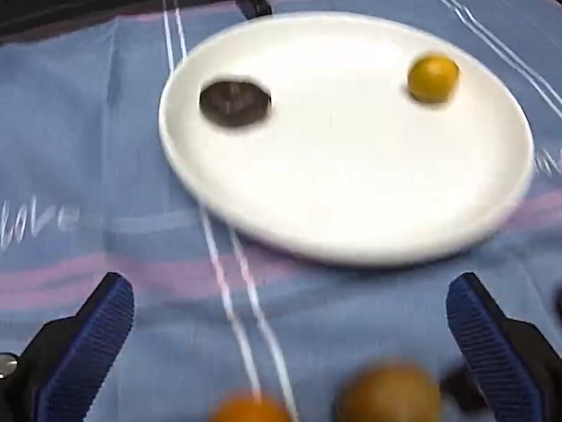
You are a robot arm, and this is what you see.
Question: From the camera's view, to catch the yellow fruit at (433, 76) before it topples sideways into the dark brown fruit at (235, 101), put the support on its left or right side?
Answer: left

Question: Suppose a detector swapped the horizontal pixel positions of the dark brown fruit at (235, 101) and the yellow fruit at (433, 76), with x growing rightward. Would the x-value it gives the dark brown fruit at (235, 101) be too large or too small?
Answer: too large

